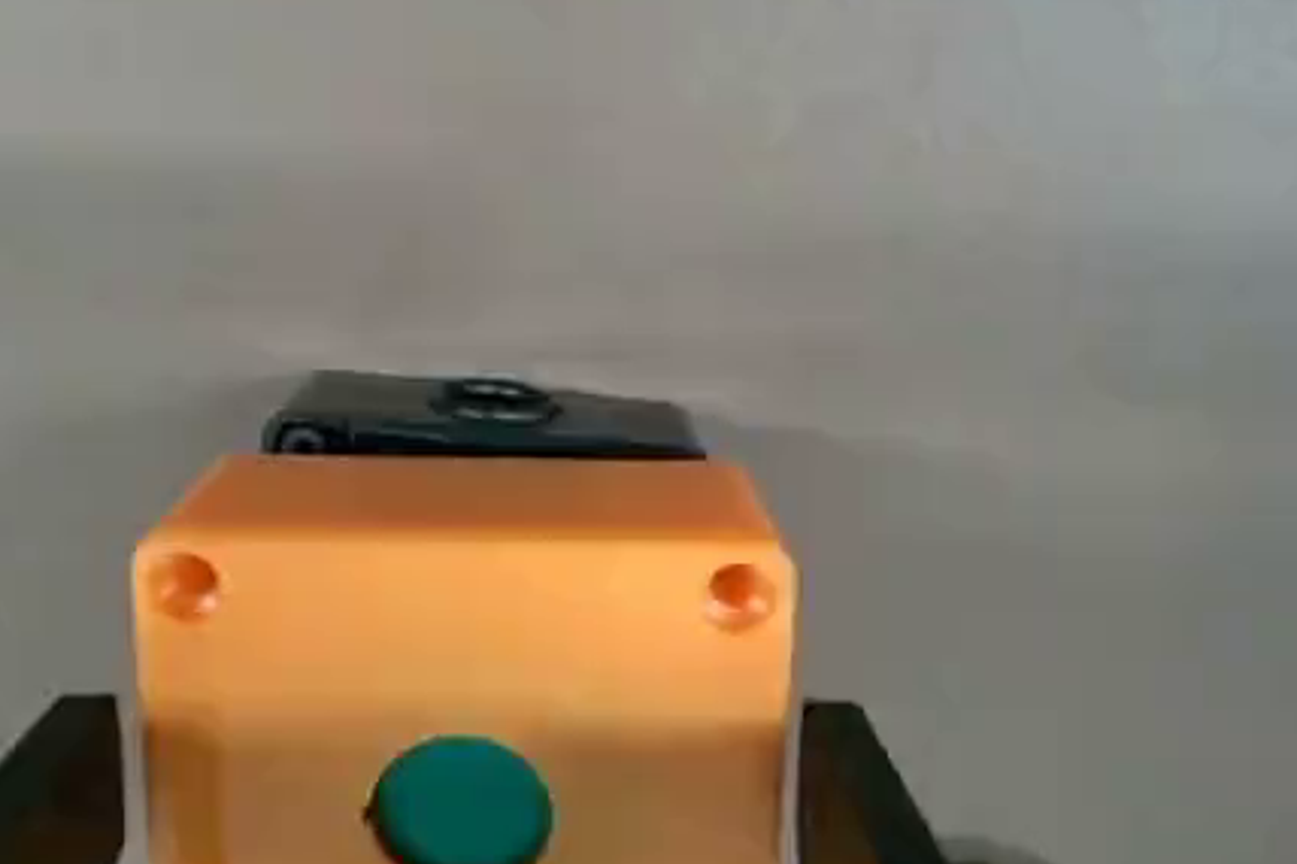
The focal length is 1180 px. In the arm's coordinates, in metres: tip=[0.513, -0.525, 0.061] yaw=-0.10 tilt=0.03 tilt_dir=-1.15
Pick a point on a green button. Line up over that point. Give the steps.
Green button: at (459, 807)
Spot straight below the gripper: (467, 719)
Gap right in the picture ≈ 0.000 m
Gap up in the picture ≈ -0.001 m
Picture right, in the arm's axes = (cos(yaw), sin(yaw)) = (cos(-0.10), sin(-0.10)) = (0.995, -0.100)
Picture up, in the arm's axes = (-sin(yaw), cos(yaw)) = (0.100, 0.995)
Move = gap right * picture right + gap up * picture up = 0.000 * (0.995, -0.100) + (-0.001) * (0.100, 0.995) = (0.000, -0.001) m
Goal = tip + move = (0.513, -0.525) + (0.000, -0.001) = (0.513, -0.526) m
Length of the move = sqrt(0.000^2 + (-0.001)^2) = 0.001 m
Lined up before moving (within 0.02 m)? 0.001 < 0.02, so yes
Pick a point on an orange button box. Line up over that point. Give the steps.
Orange button box: at (465, 641)
Spot straight below the gripper: (467, 719)
Gap right in the picture ≈ 0.001 m
Gap up in the picture ≈ 0.019 m
Picture right, in the arm's axes = (cos(yaw), sin(yaw)) = (cos(-0.10), sin(-0.10)) = (0.995, -0.100)
Picture up, in the arm's axes = (-sin(yaw), cos(yaw)) = (0.100, 0.995)
Move = gap right * picture right + gap up * picture up = 0.001 * (0.995, -0.100) + 0.019 * (0.100, 0.995) = (0.003, 0.019) m
Goal = tip + move = (0.513, -0.525) + (0.003, 0.019) = (0.516, -0.506) m
Length of the move = sqrt(0.003^2 + 0.019^2) = 0.019 m
Lined up before moving (within 0.02 m)? 0.019 < 0.02, so yes
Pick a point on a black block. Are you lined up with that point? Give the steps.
Black block: at (489, 416)
Spot straight below the gripper: (467, 719)
Gap right in the picture ≈ 0.002 m
Gap up in the picture ≈ 0.032 m
Picture right, in the arm's axes = (cos(yaw), sin(yaw)) = (cos(-0.10), sin(-0.10)) = (0.995, -0.100)
Picture up, in the arm's axes = (-sin(yaw), cos(yaw)) = (0.100, 0.995)
Move = gap right * picture right + gap up * picture up = 0.002 * (0.995, -0.100) + 0.032 * (0.100, 0.995) = (0.005, 0.032) m
Goal = tip + move = (0.513, -0.525) + (0.005, 0.032) = (0.518, -0.493) m
Length of the move = sqrt(0.005^2 + 0.032^2) = 0.032 m
Lined up (within 0.02 m)? 0.032 >= 0.02, so no
